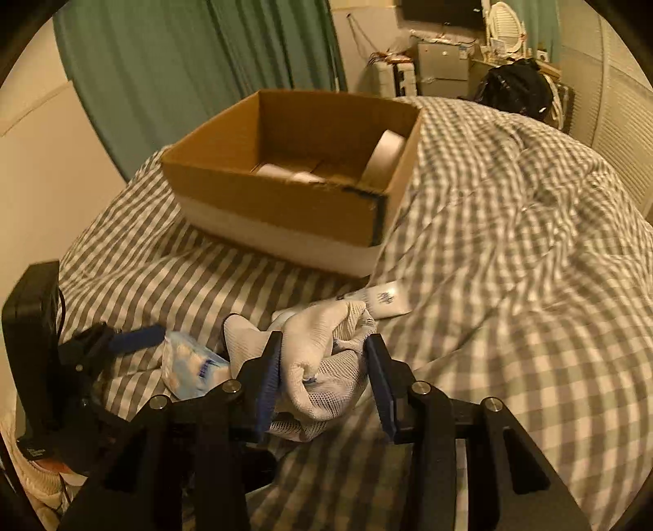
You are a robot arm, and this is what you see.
Input: Pixel (295, 86) from the checked bed at (509, 244), distance (centimeters)? Number only.
Output: 236.6
Input: How far do you reckon pixel (444, 84) is from the brown cardboard box at (285, 205) (centimeters)? Number only.
Output: 199.6
Input: what depth is the brown cardboard box at (285, 205) at
[centimeters] Number only.
Output: 16.9
Input: From where this photo was taken, how far away is the checked bed at (509, 244) (centimeters)? Number only.
Output: 20.0
Input: distance pixel (326, 72) and pixel (464, 300)
[centimeters] Number only.
Output: 235.2
Input: I'd like to know the distance between pixel (501, 353) and pixel (138, 184). [centimeters] Number only.
Output: 53.2
Input: Camera-to-pixel (444, 84) range (centimeters)? Number only.
Output: 131.7
